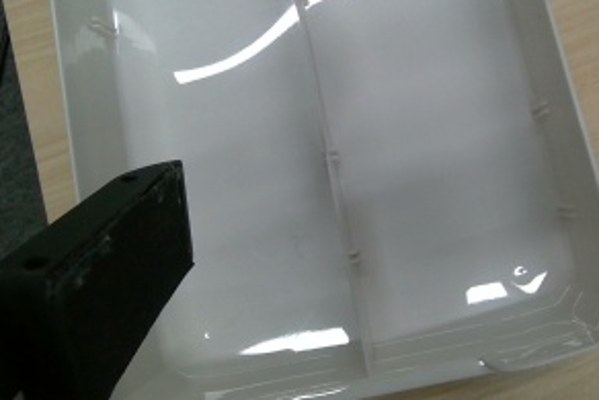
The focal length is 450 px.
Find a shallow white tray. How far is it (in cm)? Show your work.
Position in the image: (308, 48)
Edge pixels: (77, 170), (573, 101)
Apparent size = √((573 − 77)² + (170 − 101)²) = 501 px
Physical size ≈ 18.5 cm
Distance = focal length × physical size ÷ apparent size = 450 × 18.5 ÷ 501 = 16.6 cm
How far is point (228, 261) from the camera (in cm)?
17.6
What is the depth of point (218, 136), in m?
0.182
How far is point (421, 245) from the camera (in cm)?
17.2
